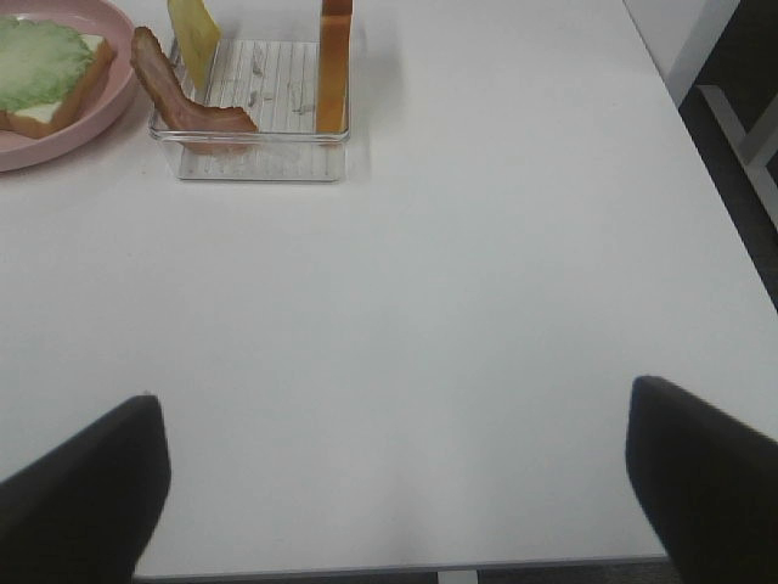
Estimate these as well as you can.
left shift needed to align gripper with the white bread slice?
A. No
B. Yes

B. Yes

left shift needed to align gripper with the pink plate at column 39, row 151?
A. No
B. Yes

B. Yes

left shift needed to align gripper with the bacon?
A. Yes
B. No

A. Yes

